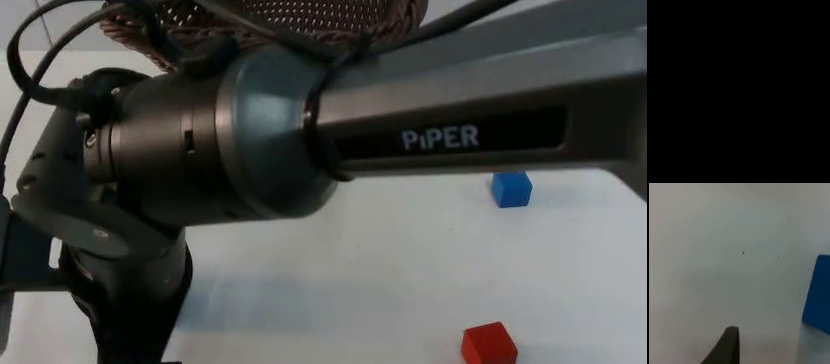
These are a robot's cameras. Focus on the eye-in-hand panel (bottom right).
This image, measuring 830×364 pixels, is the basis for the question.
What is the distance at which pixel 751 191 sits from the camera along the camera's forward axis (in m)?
0.14

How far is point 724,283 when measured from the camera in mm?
140

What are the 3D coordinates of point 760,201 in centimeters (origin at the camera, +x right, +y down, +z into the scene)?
(1.3, -4.4, 14.1)

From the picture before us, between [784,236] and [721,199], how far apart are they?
0.05m

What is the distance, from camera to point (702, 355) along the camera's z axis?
0.461ft

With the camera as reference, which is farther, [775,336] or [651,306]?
[775,336]

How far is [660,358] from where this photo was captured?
0.13 metres

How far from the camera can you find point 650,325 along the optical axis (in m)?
0.13

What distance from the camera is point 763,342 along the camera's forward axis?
156 millimetres

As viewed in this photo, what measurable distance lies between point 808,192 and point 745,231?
0.171 feet

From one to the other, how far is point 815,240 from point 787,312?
5.4 cm

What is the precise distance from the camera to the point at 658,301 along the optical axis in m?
0.13

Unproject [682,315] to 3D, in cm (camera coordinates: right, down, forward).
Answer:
(-3.2, 2.4, 13.3)

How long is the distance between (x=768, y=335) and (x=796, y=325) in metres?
0.02

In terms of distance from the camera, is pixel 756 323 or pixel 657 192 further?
pixel 756 323

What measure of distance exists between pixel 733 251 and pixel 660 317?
56 mm

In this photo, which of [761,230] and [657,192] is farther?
[761,230]

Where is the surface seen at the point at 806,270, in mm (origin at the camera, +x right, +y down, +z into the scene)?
(48, -2, 161)

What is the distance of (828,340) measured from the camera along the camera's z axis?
179 millimetres

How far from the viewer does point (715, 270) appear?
5.37 inches
